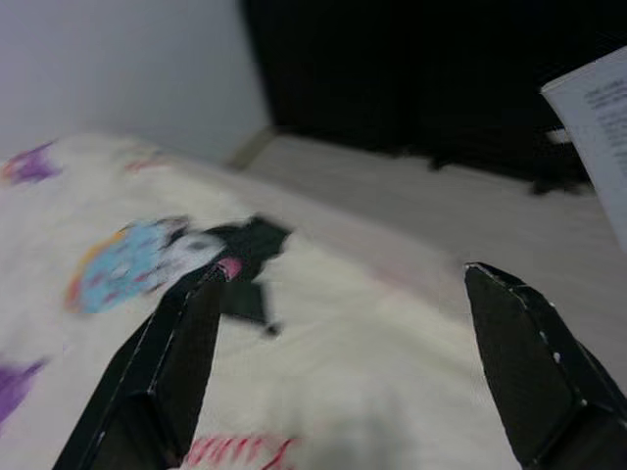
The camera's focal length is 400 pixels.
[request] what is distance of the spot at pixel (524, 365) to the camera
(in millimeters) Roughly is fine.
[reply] It's about 80 mm away.
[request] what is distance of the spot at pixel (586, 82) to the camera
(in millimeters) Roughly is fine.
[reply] It's about 210 mm away.
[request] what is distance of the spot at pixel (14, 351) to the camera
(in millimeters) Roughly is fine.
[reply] It's about 422 mm away.
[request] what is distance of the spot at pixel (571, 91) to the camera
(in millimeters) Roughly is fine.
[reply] It's about 216 mm away.
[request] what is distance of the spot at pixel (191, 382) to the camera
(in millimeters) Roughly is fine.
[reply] It's about 84 mm away.
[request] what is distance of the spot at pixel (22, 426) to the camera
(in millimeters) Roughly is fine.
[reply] It's about 362 mm away.
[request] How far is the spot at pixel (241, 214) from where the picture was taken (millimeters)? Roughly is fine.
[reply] 488 mm from the camera.
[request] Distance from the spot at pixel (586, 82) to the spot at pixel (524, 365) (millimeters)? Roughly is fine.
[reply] Straight line: 195 mm.
